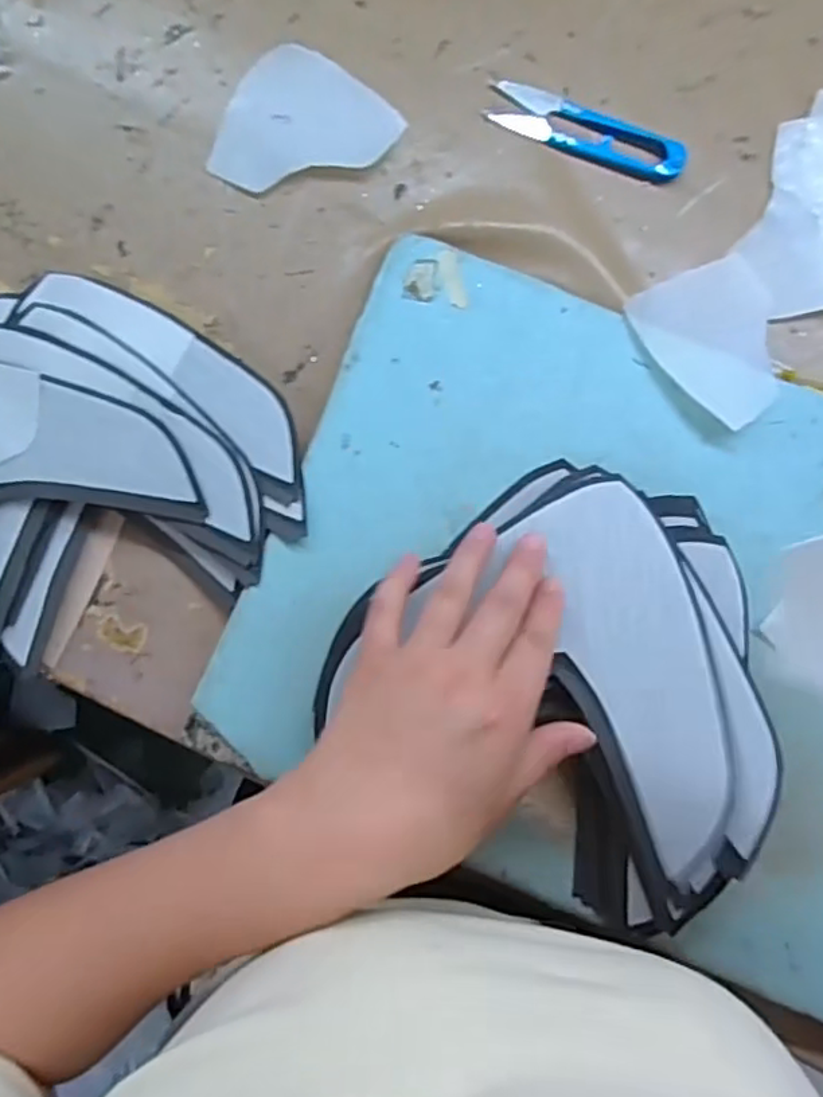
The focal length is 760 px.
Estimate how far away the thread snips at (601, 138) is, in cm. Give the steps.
Edge pixels: (491, 87), (687, 161)
True span ≈ 12.2 cm
Apparent span = √((687 − 491)² + (161 − 87)²) = 210 px
Distance from the camera = focal length × true span / apparent span = 760 × 12.2 / 210 = 44.2 cm
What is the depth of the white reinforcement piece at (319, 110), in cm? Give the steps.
Edge pixels: (239, 81), (376, 163)
True span ≈ 9.3 cm
Apparent span = √((376 − 239)² + (163 − 81)²) = 160 px
Distance from the camera = focal length × true span / apparent span = 760 × 9.3 / 160 = 44.2 cm
